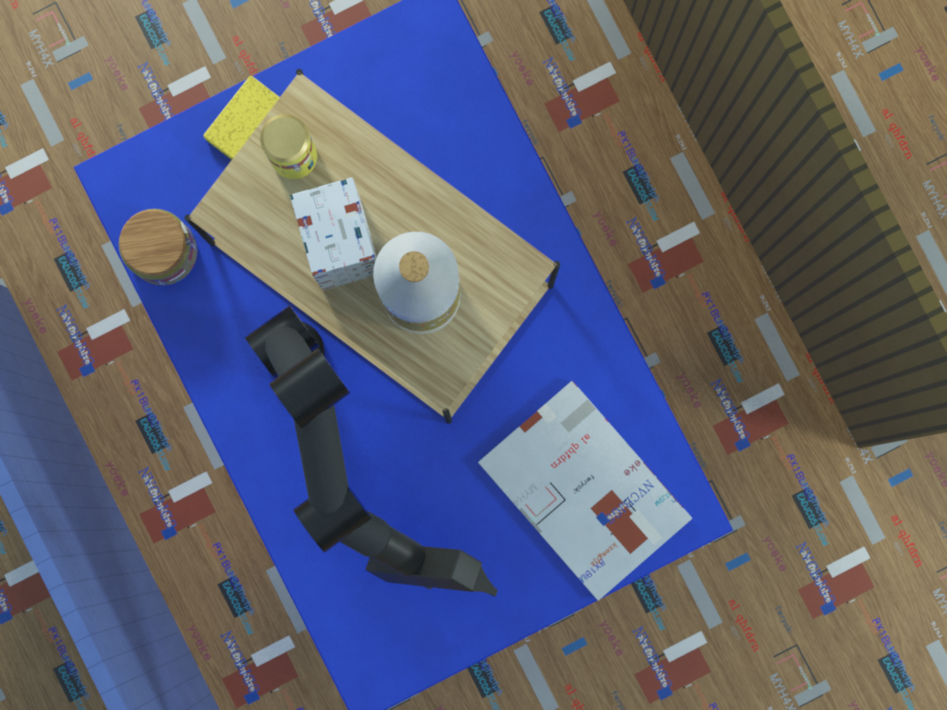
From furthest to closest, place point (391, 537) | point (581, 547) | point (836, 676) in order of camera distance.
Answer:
point (836, 676), point (581, 547), point (391, 537)

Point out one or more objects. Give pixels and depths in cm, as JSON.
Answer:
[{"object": "box", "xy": [335, 233], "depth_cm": 250.6}, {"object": "sponge", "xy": [241, 117], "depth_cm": 289.7}]

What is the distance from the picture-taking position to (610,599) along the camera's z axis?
3.49 meters

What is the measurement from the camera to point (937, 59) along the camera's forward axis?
3542 millimetres

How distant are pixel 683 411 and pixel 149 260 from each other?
39.55 inches

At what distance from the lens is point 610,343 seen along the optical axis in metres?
2.91

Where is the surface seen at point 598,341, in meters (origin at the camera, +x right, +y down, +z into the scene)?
(0.155, -0.017, 2.906)

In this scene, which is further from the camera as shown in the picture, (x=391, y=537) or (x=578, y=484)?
(x=578, y=484)

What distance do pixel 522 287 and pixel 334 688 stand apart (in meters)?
1.03

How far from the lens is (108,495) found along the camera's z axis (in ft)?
11.37

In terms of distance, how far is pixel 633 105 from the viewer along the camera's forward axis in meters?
3.54

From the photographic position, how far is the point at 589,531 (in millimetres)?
2878

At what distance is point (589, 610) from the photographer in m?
3.49

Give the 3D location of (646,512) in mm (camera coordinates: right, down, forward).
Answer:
(212, 193, 2880)

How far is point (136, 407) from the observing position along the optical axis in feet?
11.51

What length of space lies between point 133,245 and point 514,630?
0.66 meters

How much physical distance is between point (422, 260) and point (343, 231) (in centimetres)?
18.2

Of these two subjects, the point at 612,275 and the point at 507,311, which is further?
the point at 612,275
